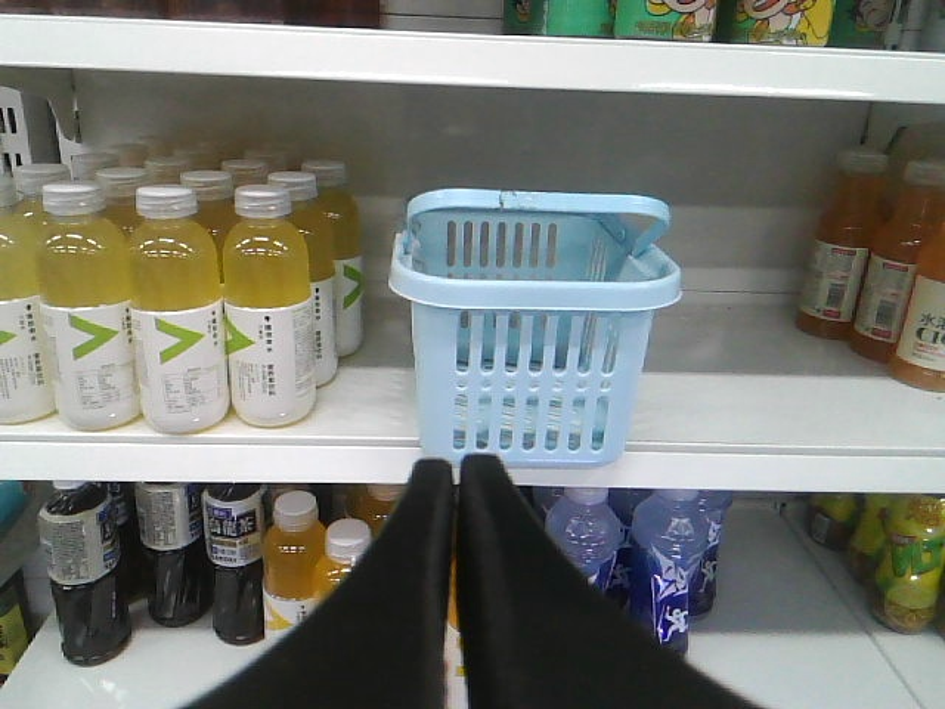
Horizontally speaking, is the basket right of the tool tip? Yes
How far in the gripper's pointing direction does the basket lie beyond the fingertips? [m] Leave out the unit. 0.347
